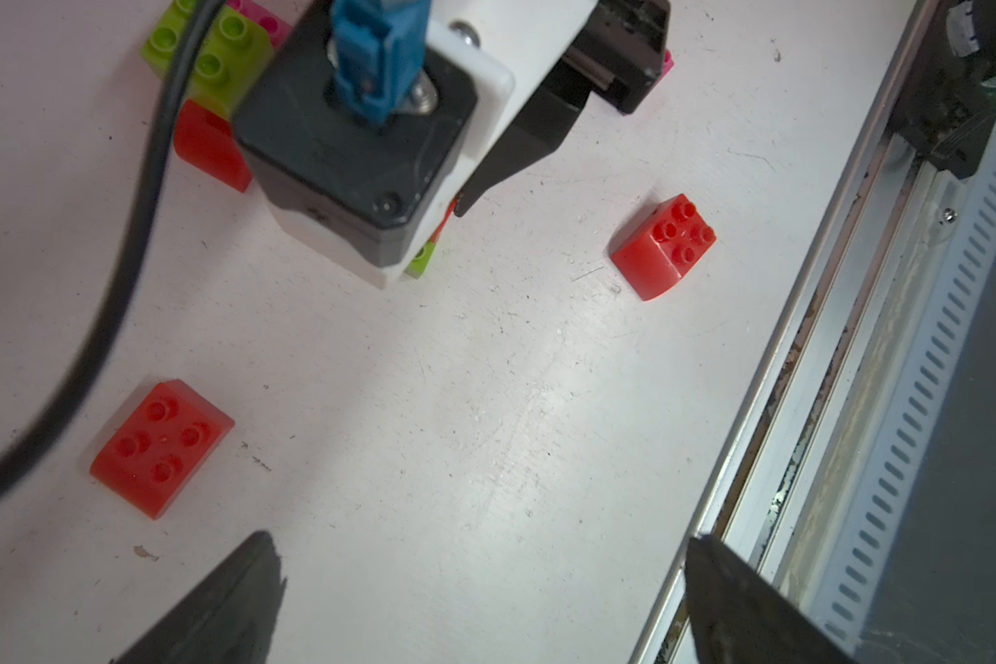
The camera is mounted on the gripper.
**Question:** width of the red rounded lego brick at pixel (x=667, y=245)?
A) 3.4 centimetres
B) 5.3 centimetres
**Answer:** A)

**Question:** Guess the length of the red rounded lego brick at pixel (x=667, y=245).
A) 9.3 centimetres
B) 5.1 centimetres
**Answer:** B)

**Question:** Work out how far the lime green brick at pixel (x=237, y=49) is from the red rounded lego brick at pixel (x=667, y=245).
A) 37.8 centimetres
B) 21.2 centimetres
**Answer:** B)

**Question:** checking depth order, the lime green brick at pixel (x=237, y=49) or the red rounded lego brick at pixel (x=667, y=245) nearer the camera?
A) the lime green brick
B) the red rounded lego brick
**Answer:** A)

